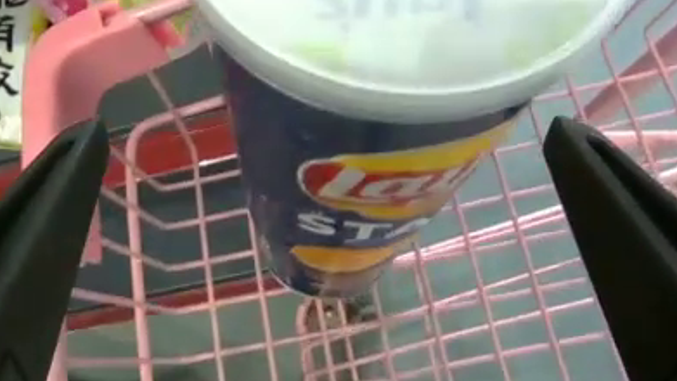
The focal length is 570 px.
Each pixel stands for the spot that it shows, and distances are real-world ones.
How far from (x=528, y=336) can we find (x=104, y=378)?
0.636m

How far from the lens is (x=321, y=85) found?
7.1 centimetres

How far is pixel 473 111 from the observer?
75 mm

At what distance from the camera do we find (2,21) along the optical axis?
410 millimetres

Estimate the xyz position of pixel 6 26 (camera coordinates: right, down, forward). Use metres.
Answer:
(-0.256, -0.126, 0.408)

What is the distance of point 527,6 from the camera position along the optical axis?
2.89 inches

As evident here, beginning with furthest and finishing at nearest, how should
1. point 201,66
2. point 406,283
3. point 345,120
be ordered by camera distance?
point 406,283
point 201,66
point 345,120

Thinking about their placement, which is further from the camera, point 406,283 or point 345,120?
point 406,283

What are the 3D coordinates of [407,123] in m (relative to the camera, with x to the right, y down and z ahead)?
(0.009, -0.009, 0.078)

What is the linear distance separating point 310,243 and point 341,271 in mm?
39

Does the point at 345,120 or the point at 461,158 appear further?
the point at 461,158

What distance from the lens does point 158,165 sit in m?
0.418

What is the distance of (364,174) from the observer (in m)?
0.098

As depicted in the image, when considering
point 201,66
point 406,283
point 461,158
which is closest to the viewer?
point 461,158

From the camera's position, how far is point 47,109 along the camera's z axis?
17.1 cm

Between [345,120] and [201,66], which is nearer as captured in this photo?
[345,120]

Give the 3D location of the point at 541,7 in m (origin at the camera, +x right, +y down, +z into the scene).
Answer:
(0.025, -0.023, 0.073)

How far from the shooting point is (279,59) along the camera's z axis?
7.0 centimetres

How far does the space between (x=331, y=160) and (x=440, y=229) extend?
831 mm

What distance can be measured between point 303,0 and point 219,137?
347 millimetres

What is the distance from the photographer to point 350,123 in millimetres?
79

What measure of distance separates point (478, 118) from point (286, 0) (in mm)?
31
